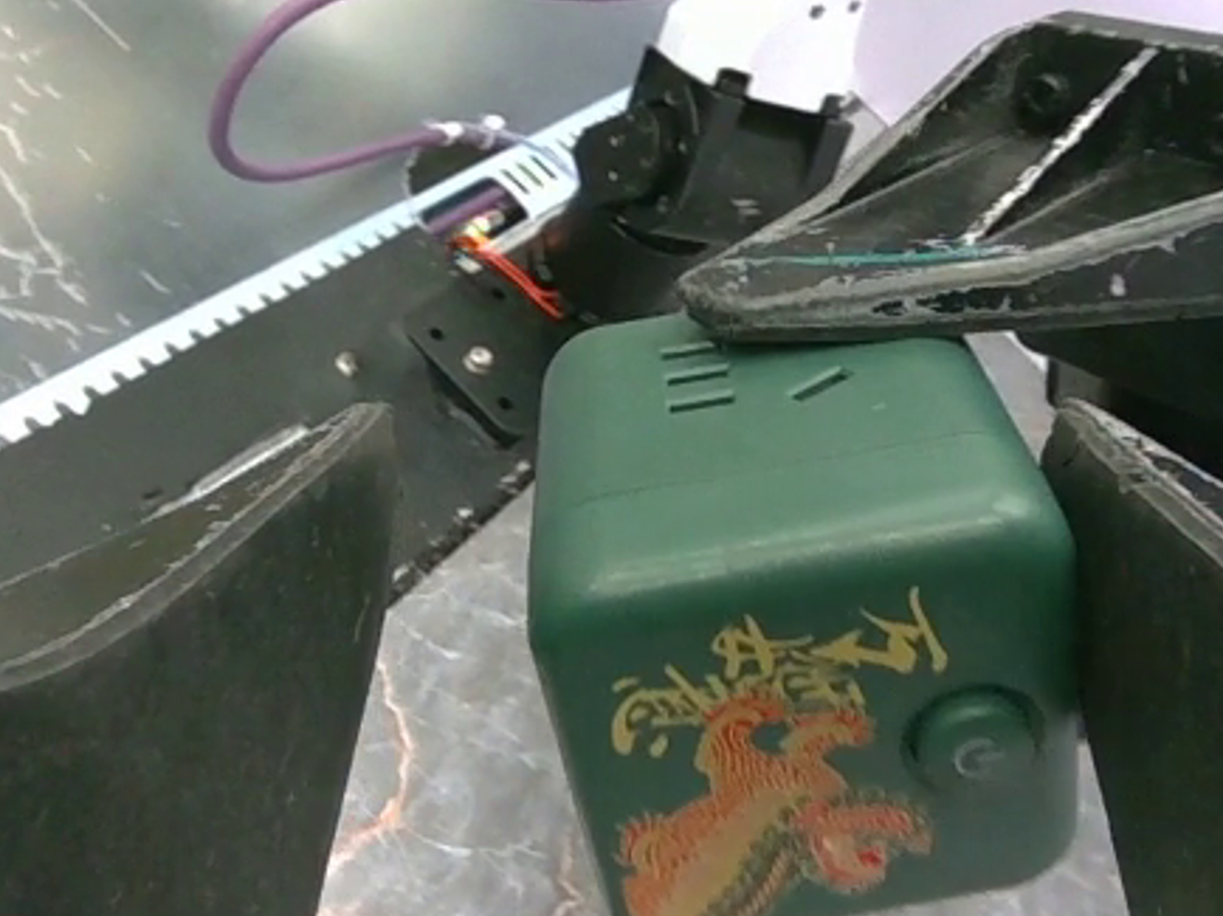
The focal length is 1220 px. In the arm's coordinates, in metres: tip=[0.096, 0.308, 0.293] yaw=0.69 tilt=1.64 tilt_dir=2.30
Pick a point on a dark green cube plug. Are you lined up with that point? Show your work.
Dark green cube plug: pixel (801, 536)
Going straight down, the gripper lands at: (719, 423)
Gap right in the image ≈ -0.001 m
Gap up in the image ≈ -0.025 m
Image right, in the arm's axes = (cos(yaw), sin(yaw)) = (cos(0.69), sin(0.69)) = (0.771, 0.637)
Image up, in the arm's axes = (-sin(yaw), cos(yaw)) = (-0.637, 0.771)
Move = gap right · image right + gap up · image up = -0.001 · (0.771, 0.637) + (-0.025) · (-0.637, 0.771) = (0.015, -0.020) m
Goal = tip + move = (0.096, 0.308) + (0.015, -0.020) = (0.111, 0.288) m
Length of the move = √(0.015² + (-0.020)²) = 0.025 m
Lined up (within 0.02 m)? 0.025 ≥ 0.02, so no
